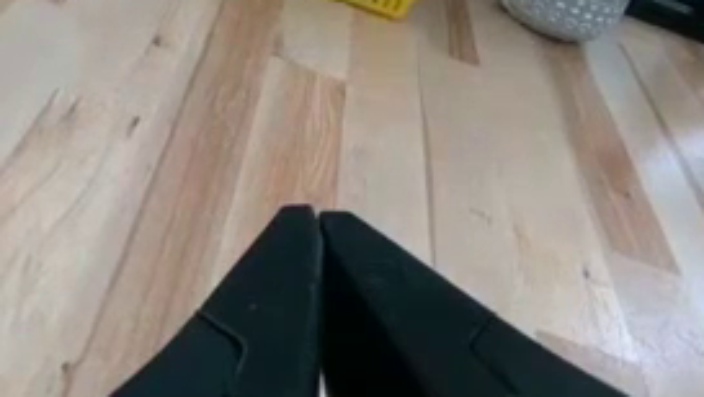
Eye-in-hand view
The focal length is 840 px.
So how far away from us is point column 14, row 101 in this picture, in mm?
349 millimeters
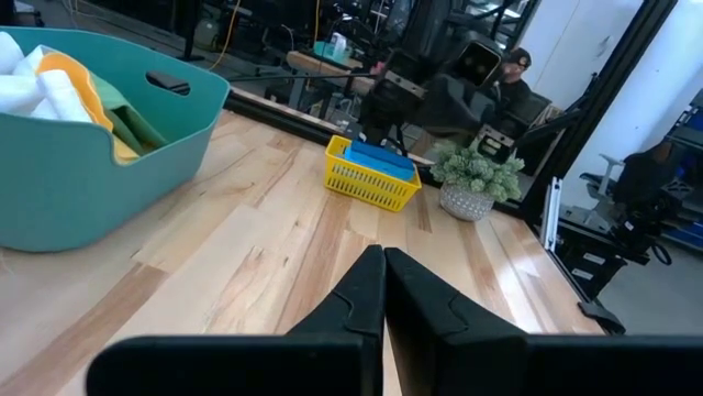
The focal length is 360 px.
So how far away from us is point column 185, row 358 in this picture, in mm?
34 millimeters
